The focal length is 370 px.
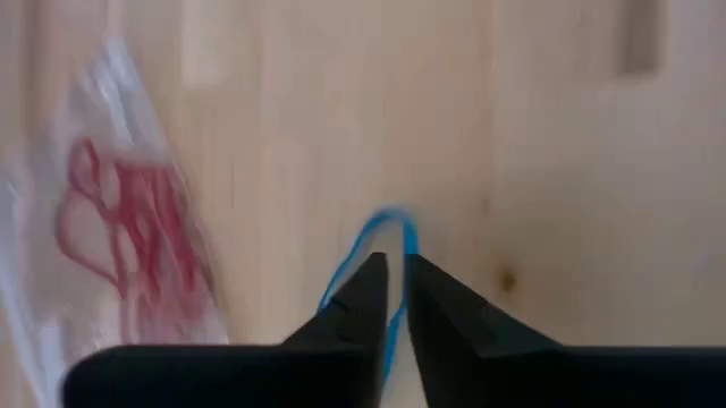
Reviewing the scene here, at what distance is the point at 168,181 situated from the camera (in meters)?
0.166

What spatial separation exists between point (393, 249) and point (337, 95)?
2.34 inches

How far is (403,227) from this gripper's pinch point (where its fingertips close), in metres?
0.019

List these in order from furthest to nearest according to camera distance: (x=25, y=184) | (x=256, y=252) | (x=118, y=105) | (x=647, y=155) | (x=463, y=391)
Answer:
(x=25, y=184)
(x=118, y=105)
(x=256, y=252)
(x=647, y=155)
(x=463, y=391)

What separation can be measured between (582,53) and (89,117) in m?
0.226

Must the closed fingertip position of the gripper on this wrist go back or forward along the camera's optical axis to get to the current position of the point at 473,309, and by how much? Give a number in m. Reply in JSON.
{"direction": "back", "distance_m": 0.039}

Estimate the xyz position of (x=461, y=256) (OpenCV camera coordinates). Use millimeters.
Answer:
(30, 15, 115)

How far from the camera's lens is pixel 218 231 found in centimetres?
15.5

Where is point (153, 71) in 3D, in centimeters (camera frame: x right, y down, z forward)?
(-10.1, -6.5, 17.4)

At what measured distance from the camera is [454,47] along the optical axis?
118mm

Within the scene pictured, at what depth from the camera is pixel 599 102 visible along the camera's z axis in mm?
102

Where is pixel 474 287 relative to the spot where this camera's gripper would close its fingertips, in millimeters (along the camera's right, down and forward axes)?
(24, 6, 4)

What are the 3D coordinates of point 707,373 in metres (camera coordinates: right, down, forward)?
(0.033, 0.016, 0.036)

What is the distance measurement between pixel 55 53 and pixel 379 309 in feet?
0.823

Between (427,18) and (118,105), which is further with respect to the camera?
(118,105)

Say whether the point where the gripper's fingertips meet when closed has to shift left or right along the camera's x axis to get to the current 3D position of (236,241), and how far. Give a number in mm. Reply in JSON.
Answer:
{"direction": "left", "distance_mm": 63}

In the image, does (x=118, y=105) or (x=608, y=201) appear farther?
(x=118, y=105)

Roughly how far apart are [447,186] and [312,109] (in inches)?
2.32

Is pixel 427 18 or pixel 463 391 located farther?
pixel 427 18

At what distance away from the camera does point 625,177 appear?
0.099 metres

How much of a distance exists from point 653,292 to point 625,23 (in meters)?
0.073

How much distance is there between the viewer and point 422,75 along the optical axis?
0.400ft

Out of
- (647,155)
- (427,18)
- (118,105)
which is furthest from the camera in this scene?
(118,105)

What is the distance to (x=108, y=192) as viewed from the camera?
0.182 m

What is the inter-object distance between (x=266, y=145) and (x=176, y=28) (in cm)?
7.9

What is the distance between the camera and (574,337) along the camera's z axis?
10.3 cm

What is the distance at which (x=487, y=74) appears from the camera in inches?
4.47
